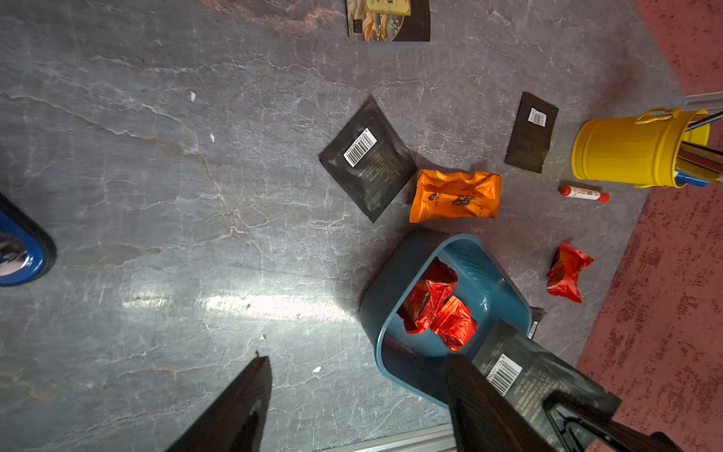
Pick the nearer of the spot at [479, 306] and the spot at [221, 373].
A) the spot at [479, 306] B) the spot at [221, 373]
=> B
Can you tell me whether the spot at [134, 139] or the spot at [450, 408] is closer to the camera?
A) the spot at [134, 139] B) the spot at [450, 408]
=> B
From the camera, how far is the spot at [131, 416]?
A) 0.104 m B) 0.223 m C) 0.152 m D) 0.071 m
=> B
Farther one, the spot at [485, 206] or the spot at [471, 402]?
A) the spot at [485, 206] B) the spot at [471, 402]
=> A
So how far is the spot at [450, 408] from the spot at [471, 402]?
A) 0.034 m B) 0.020 m
=> B
How far apart, point to point, are the spot at [221, 373] and the spot at [485, 206]?
A) 0.186 m B) 0.337 m C) 0.056 m D) 0.102 m
=> B
What is the direct line distance between the spot at [479, 306] and the spot at [131, 416]?
A) 0.273 m B) 0.108 m C) 0.434 m D) 0.172 m
=> C
